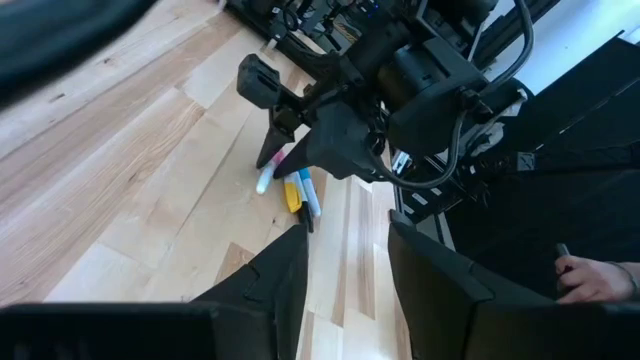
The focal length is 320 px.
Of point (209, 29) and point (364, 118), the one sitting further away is point (209, 29).
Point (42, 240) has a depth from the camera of 7.9 inches.
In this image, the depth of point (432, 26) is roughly 10.1 inches.
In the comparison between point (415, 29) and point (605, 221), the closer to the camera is point (415, 29).
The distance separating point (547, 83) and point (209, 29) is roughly 119.3 inches.
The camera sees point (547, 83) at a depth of 104.5 inches.
